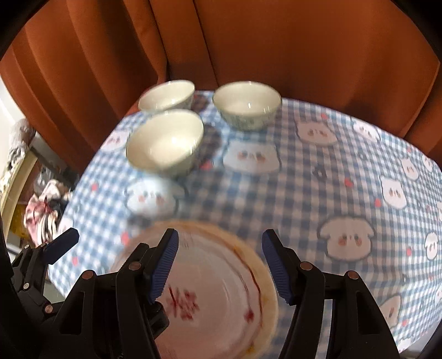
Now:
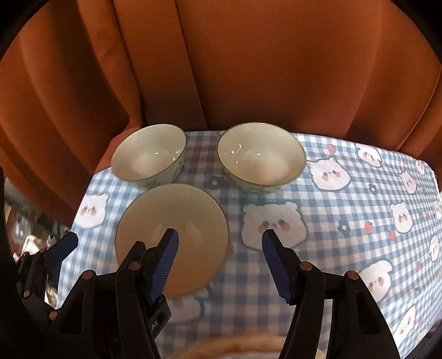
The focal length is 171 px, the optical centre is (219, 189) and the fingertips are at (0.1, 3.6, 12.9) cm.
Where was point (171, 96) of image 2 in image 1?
[190, 62]
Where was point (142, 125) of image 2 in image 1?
[166, 81]
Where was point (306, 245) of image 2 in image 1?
[277, 176]
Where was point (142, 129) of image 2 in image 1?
[165, 83]
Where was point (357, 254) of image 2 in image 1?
[331, 200]
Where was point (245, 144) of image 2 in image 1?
[237, 96]
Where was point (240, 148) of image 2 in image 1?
[233, 98]
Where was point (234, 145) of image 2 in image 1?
[228, 96]
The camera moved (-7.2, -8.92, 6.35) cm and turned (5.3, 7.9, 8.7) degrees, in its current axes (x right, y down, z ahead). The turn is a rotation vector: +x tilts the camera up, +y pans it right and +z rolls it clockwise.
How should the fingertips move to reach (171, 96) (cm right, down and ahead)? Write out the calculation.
In image 1: (190, 62)
Lens distortion: too large to triangulate
Depth ≈ 27.0 cm
Right of the camera ≈ -8.8 cm
Down from the camera ≈ -17.1 cm
From the fingertips = (right, down, depth) − fingertips = (-8.8, -17.1, 27.0) − (0.1, 3.6, 12.9) = (-8.9, -20.7, 14.1) cm
Between the fingers? no
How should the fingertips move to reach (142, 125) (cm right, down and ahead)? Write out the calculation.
In image 1: (166, 81)
Lens distortion: too large to triangulate
Depth ≈ 28.7 cm
Right of the camera ≈ -14.9 cm
Down from the camera ≈ -12.3 cm
From the fingertips = (right, down, depth) − fingertips = (-14.9, -12.3, 28.7) − (0.1, 3.6, 12.9) = (-15.0, -15.9, 15.8) cm
Between the fingers? no
